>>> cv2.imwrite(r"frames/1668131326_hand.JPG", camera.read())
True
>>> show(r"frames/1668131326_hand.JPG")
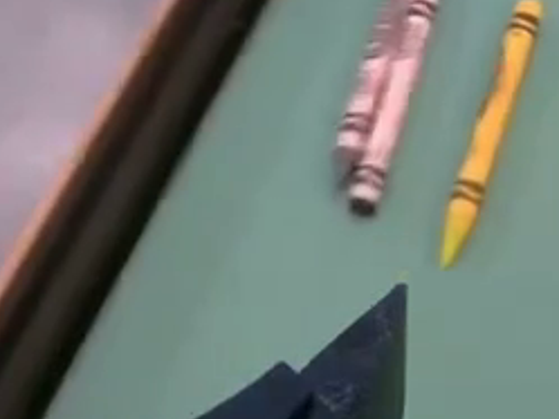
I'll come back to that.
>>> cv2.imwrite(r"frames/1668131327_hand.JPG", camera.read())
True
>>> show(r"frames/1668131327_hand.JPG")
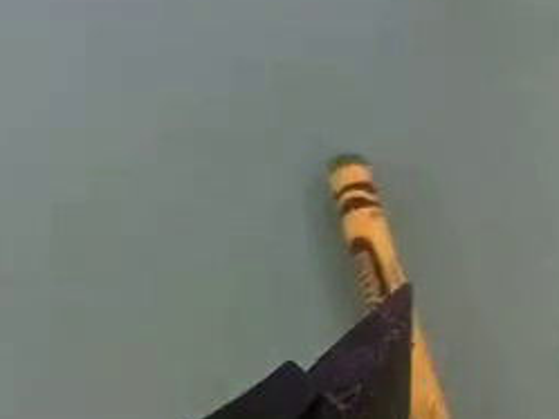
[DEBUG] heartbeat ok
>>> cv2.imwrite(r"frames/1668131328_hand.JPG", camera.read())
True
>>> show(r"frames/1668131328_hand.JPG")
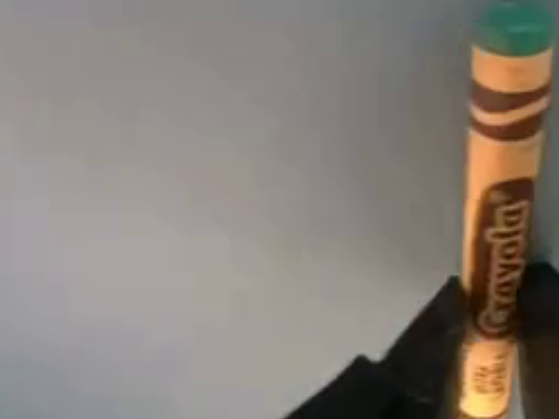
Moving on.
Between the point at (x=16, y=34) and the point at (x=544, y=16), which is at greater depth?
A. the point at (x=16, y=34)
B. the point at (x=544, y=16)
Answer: A
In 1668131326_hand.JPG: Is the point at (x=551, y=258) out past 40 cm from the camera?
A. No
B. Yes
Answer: A
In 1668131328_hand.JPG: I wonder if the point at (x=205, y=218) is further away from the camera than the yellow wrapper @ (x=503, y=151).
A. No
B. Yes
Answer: B
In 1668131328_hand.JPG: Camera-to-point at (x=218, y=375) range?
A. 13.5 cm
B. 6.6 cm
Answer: A
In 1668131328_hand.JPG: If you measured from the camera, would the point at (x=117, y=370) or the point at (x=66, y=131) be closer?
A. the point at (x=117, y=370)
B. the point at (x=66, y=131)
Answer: B
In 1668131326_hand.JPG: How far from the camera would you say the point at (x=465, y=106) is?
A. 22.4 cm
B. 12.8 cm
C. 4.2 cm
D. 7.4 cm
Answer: A
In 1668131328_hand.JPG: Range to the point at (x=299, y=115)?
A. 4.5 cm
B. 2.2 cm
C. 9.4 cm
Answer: C
